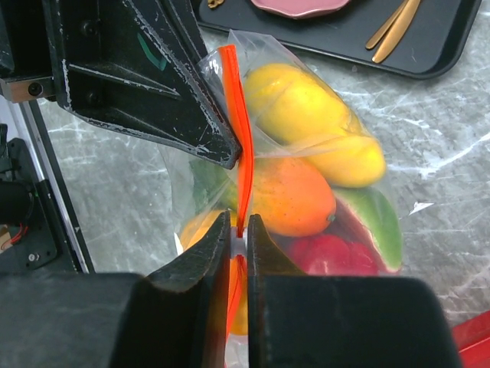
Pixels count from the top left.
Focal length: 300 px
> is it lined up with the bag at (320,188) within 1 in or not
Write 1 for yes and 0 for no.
0
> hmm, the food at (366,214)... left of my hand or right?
Right.
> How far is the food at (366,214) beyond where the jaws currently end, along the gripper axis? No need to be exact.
About 1 in.
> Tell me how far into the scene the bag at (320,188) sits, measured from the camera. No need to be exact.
About 7 in.
